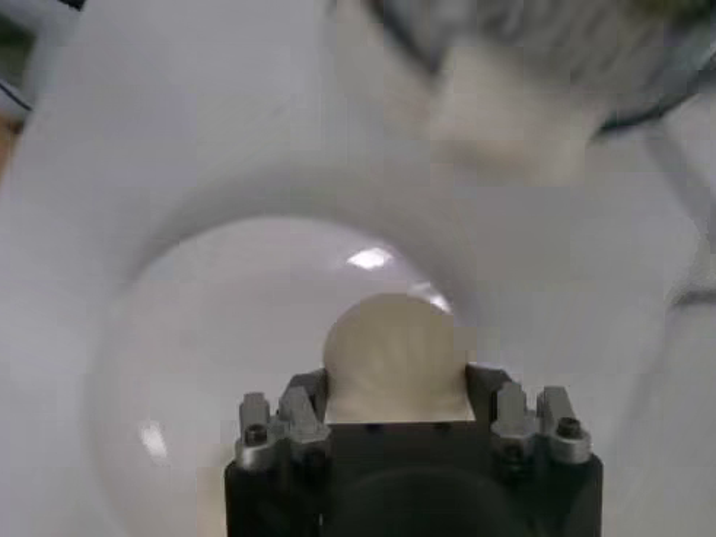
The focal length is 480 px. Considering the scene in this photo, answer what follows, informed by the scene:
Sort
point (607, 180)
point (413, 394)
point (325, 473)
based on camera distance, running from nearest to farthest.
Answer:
1. point (325, 473)
2. point (413, 394)
3. point (607, 180)

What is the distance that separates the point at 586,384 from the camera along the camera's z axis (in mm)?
454

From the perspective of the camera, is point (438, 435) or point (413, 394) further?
point (413, 394)

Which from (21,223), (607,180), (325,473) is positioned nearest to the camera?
(325,473)

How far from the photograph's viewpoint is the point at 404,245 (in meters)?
0.43

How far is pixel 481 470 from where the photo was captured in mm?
136

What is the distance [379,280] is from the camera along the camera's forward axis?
0.41m

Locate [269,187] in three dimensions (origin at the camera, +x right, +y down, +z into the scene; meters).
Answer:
(-0.075, -0.068, 0.413)

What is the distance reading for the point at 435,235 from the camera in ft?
1.42

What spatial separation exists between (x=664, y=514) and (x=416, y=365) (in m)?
0.43

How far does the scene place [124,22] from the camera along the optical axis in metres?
0.40

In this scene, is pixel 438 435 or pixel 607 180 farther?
pixel 607 180

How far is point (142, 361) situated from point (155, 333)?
2.5 centimetres

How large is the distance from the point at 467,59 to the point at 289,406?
6.91 inches

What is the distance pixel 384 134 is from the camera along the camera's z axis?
424 mm

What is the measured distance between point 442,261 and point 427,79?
0.19 m

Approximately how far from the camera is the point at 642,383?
1.513ft

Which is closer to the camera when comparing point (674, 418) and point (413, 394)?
point (413, 394)

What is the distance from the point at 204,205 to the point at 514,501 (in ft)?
1.14

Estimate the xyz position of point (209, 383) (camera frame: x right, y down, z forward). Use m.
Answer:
(-0.124, 0.096, 0.407)

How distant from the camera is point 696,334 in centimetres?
46.7

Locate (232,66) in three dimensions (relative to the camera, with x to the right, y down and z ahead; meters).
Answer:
(-0.103, -0.167, 0.406)

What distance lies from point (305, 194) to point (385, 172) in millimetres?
73
